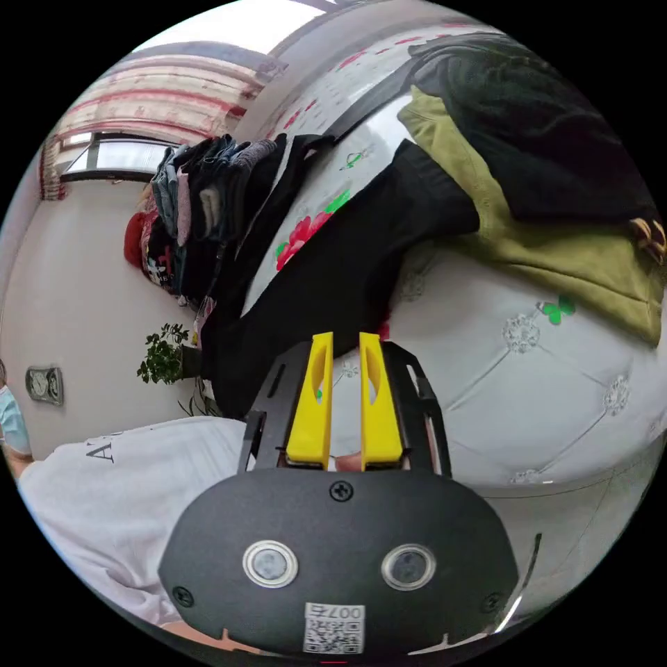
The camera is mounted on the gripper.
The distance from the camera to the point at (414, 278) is 211 mm.
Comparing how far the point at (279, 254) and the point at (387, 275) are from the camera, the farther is the point at (279, 254).
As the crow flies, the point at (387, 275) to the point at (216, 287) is 1047 mm.
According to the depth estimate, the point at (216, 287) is 943 mm from the camera.
